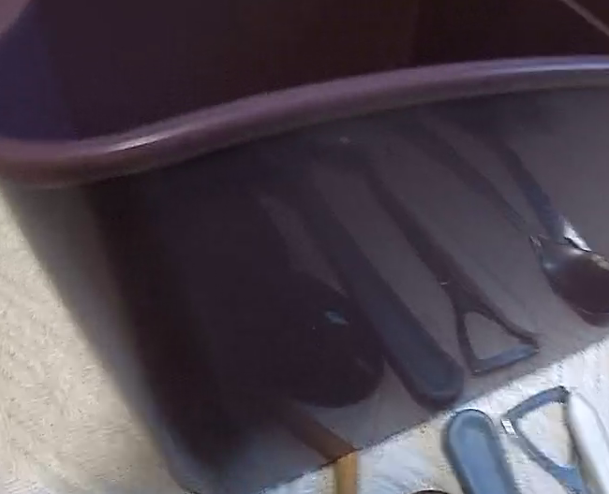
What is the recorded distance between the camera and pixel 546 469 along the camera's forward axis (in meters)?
0.137

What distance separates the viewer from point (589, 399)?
150 mm

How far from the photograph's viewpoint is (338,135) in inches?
1.98

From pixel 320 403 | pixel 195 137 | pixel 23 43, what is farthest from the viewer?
pixel 320 403

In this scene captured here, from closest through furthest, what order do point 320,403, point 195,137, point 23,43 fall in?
point 195,137
point 23,43
point 320,403

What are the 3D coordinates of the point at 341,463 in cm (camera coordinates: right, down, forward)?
(0.9, 5.3, 13.4)

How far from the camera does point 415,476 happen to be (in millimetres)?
134

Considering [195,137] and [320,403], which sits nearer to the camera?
[195,137]

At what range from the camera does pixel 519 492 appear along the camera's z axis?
13.2 cm

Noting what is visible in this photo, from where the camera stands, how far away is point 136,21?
10.8 cm

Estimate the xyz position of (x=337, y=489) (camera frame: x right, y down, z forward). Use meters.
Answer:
(0.008, 0.058, 0.131)

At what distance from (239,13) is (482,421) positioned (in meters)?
0.116

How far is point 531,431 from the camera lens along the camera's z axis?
5.63 inches

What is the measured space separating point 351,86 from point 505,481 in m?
0.122

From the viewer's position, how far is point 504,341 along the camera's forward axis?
116 millimetres

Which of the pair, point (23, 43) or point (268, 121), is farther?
point (23, 43)

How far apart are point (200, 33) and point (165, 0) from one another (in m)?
0.012

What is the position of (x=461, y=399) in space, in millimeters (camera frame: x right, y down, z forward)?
(39, 37, 137)

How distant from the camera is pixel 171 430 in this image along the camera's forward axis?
0.088 meters

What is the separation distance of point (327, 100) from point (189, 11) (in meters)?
0.079
